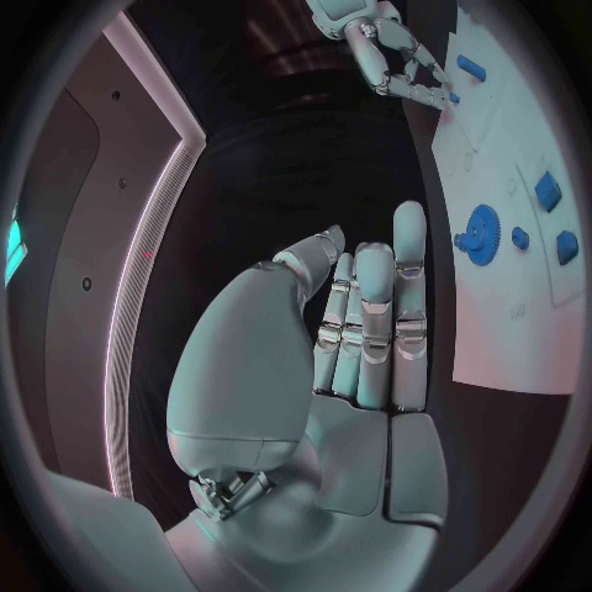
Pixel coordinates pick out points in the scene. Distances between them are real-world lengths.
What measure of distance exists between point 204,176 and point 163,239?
1.788 feet

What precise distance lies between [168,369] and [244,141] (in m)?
1.35

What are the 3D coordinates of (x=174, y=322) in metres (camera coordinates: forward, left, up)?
(0.822, 0.724, -0.124)

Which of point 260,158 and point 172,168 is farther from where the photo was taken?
point 172,168

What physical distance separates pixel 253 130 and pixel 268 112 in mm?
177

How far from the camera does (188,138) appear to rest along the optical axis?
1.23 meters

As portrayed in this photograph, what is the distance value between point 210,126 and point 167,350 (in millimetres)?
1793

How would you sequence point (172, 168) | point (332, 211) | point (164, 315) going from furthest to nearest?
1. point (172, 168)
2. point (164, 315)
3. point (332, 211)

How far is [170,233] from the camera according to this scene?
3.533 feet

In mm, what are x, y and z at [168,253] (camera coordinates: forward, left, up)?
(1018, 971, 258)

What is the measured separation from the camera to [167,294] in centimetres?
90.6

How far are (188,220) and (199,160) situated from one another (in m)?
0.69

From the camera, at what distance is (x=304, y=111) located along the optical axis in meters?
0.89

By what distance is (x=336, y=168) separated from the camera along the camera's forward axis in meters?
0.67

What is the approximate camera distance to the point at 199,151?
1.33 meters

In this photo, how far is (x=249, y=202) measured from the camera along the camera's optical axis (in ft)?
2.62

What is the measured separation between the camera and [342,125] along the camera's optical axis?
73.5 centimetres

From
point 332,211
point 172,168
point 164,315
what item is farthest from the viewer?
point 172,168

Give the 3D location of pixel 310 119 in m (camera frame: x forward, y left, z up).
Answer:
(0.836, -0.082, 0.911)

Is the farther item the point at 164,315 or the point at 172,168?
the point at 172,168

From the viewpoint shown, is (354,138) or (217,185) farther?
(217,185)

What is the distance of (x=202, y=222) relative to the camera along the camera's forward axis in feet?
3.04

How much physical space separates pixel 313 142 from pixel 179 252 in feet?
3.33
